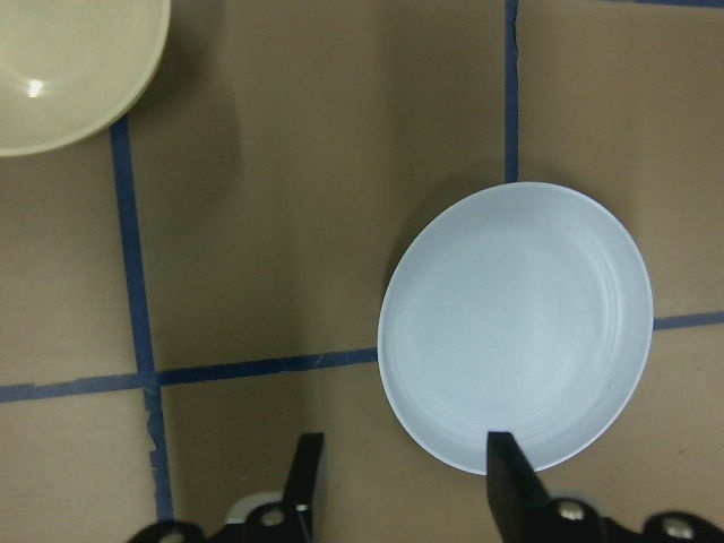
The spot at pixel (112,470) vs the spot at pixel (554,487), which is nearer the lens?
spot at pixel (112,470)
